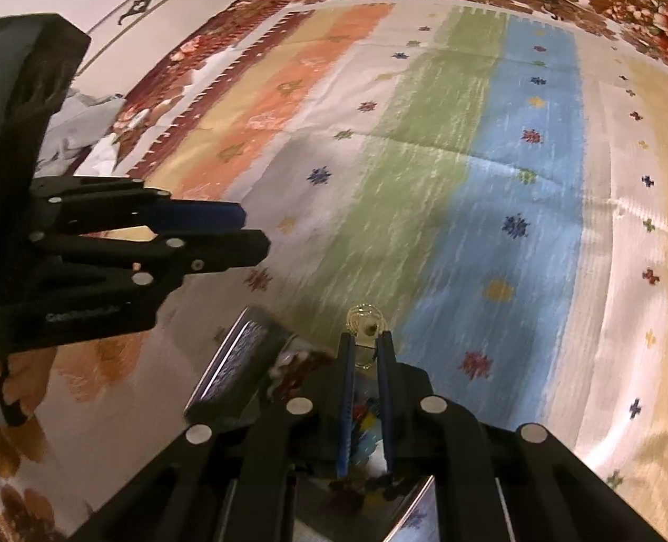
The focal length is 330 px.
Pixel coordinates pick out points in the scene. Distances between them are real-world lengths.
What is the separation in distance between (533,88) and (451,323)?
0.31m

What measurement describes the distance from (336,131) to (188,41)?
0.70 m

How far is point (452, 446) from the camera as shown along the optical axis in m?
0.06

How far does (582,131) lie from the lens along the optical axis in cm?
24.7

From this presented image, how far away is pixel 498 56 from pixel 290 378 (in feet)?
1.53

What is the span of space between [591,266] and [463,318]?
0.12 metres

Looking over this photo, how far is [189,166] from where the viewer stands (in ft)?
1.26

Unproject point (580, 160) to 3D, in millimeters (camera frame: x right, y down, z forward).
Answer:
(240, -110, 236)

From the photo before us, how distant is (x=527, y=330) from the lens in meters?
0.20

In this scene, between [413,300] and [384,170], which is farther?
[384,170]

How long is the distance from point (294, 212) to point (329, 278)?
7.9 centimetres

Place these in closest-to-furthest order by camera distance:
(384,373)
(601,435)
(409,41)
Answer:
(384,373) → (601,435) → (409,41)

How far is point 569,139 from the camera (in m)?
0.25

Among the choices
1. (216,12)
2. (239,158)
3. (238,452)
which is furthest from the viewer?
(216,12)

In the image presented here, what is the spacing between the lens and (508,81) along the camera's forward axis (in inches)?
11.97

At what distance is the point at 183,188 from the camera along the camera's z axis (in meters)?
0.36

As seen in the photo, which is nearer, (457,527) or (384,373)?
(457,527)

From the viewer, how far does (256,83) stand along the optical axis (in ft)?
1.45

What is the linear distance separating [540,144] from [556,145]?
0.062 feet

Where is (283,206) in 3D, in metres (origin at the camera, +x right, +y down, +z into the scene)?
(-0.050, -0.062, 0.308)

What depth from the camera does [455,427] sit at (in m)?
0.07

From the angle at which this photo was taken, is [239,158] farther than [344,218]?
Yes

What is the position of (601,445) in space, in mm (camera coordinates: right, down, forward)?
(180, 124, 141)
